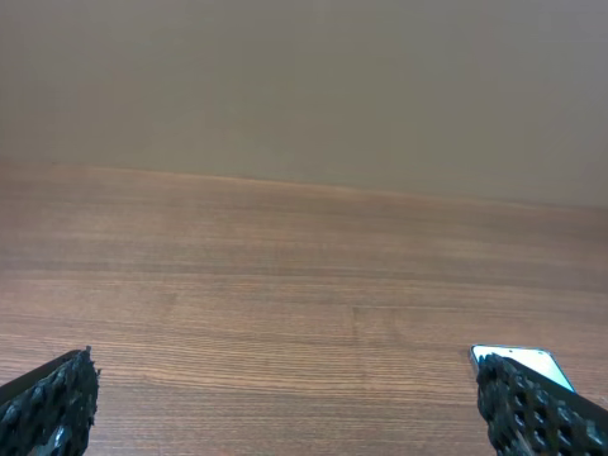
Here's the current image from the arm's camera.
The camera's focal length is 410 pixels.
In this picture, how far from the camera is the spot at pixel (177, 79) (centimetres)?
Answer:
54.9 centimetres
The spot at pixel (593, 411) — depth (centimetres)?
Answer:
6.8 centimetres
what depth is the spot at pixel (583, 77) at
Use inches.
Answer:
22.4 inches
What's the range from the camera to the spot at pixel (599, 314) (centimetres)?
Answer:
42.1 centimetres
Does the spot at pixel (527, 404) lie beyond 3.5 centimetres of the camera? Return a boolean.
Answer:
true
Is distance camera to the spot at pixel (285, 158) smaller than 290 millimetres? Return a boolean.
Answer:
false
